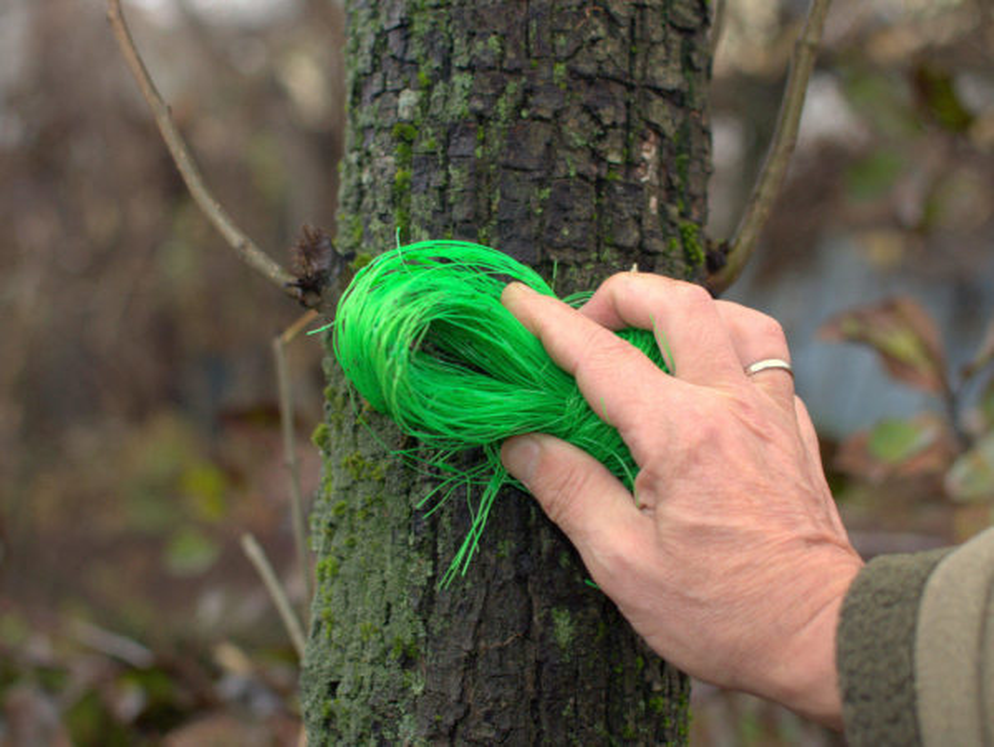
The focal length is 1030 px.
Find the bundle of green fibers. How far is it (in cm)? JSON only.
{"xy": [466, 368], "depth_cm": 44.8}
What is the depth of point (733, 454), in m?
0.40
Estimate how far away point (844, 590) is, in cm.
38.6
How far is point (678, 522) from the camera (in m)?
0.39
